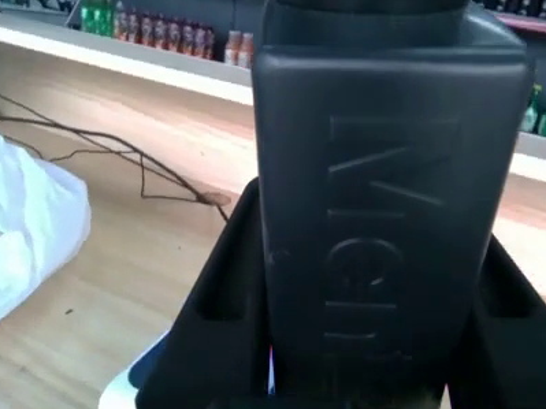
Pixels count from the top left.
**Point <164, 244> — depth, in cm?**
It's roughly 51.4 cm from the lens.

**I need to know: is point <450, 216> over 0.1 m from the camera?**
no

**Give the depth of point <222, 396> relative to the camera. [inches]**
About 2.6 in from the camera.

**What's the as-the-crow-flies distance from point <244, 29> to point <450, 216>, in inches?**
Somewhere around 88.0 in.

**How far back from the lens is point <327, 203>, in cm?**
Looks like 6.5 cm.

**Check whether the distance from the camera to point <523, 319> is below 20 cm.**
yes

